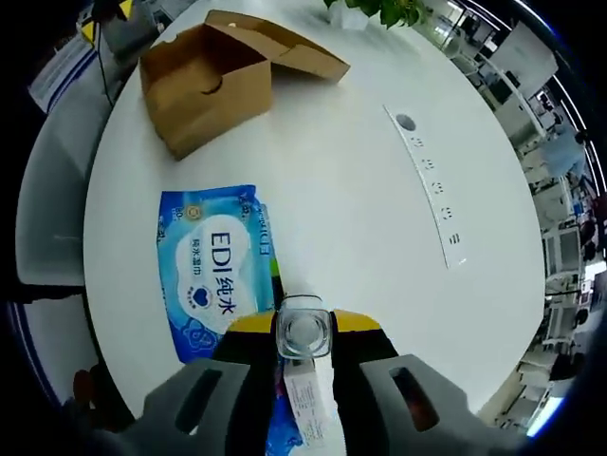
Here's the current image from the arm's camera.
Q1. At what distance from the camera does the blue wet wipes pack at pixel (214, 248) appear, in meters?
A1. ~0.168 m

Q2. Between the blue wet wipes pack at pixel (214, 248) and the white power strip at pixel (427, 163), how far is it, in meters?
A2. ~0.321 m

